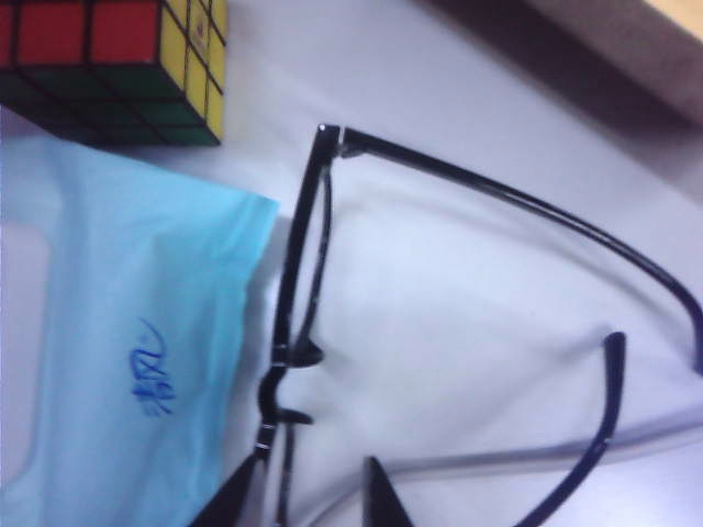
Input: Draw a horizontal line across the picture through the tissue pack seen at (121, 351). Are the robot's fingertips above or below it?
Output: The robot's fingertips appear below the tissue pack seen at (121, 351) in the picture.
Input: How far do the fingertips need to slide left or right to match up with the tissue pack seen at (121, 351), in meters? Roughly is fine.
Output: 0.06 m left to line up with the tissue pack seen at (121, 351).
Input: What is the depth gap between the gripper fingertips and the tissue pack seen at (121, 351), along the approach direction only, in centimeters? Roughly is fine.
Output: Around 4 cm to go.
